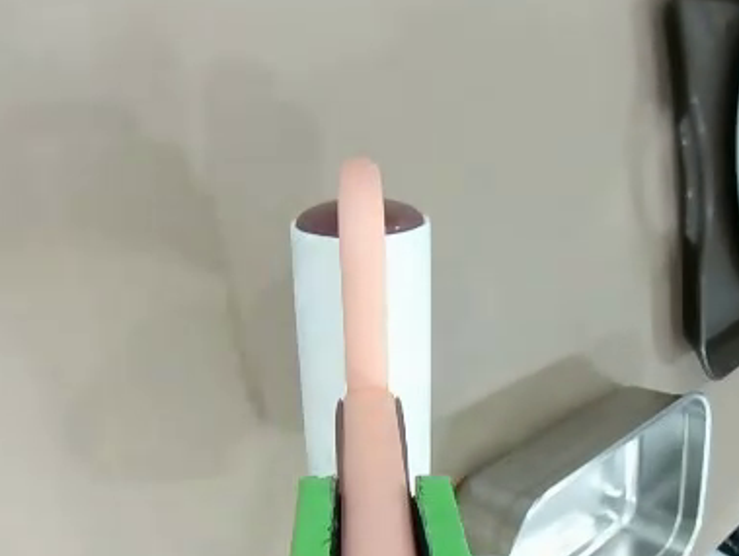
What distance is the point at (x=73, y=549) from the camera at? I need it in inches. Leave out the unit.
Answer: 9.4
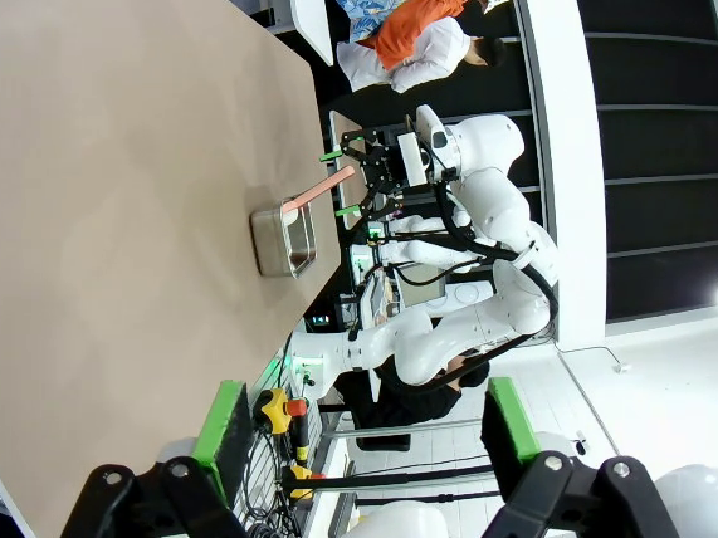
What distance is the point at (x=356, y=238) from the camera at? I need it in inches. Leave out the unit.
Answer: 98.3
